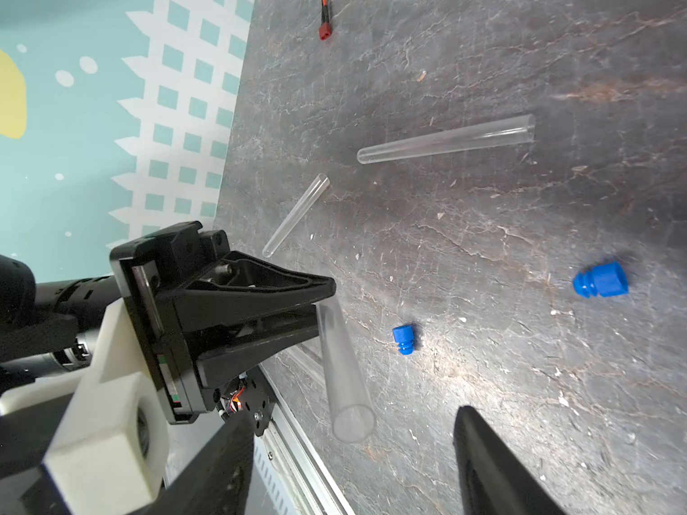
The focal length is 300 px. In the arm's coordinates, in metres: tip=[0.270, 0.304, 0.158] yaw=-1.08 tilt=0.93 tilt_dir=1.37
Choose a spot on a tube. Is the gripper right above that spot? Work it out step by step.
Tube: pixel (511, 130)
Spot straight below the gripper: (514, 359)
Gap right in the picture: about 0.006 m
Gap up in the picture: about 0.139 m
Picture right, in the arm's axes = (cos(yaw), sin(yaw)) = (cos(-1.08), sin(-1.08)) = (0.471, -0.882)
Picture up, in the arm's axes = (-sin(yaw), cos(yaw)) = (0.882, 0.471)
Move = gap right * picture right + gap up * picture up = 0.006 * (0.471, -0.882) + 0.139 * (0.882, 0.471) = (0.125, 0.060) m
New position = tip + move = (0.270, 0.304) + (0.125, 0.060) = (0.395, 0.364) m
Length of the move = sqrt(0.125^2 + 0.060^2) = 0.139 m
Lined up (within 0.02 m)? 0.139 >= 0.02, so no
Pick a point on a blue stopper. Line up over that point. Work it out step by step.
Blue stopper: pixel (604, 280)
Spot straight below the gripper: (514, 359)
Gap right in the picture: about 0.049 m
Gap up in the picture: about 0.047 m
Picture right, in the arm's axes = (cos(yaw), sin(yaw)) = (cos(-1.08), sin(-1.08)) = (0.471, -0.882)
Picture up, in the arm's axes = (-sin(yaw), cos(yaw)) = (0.882, 0.471)
Move = gap right * picture right + gap up * picture up = 0.049 * (0.471, -0.882) + 0.047 * (0.882, 0.471) = (0.065, -0.021) m
New position = tip + move = (0.270, 0.304) + (0.065, -0.021) = (0.335, 0.283) m
Length of the move = sqrt(0.065^2 + (-0.021)^2) = 0.068 m
Lined up already (within 0.02 m)? 0.068 >= 0.02, so no
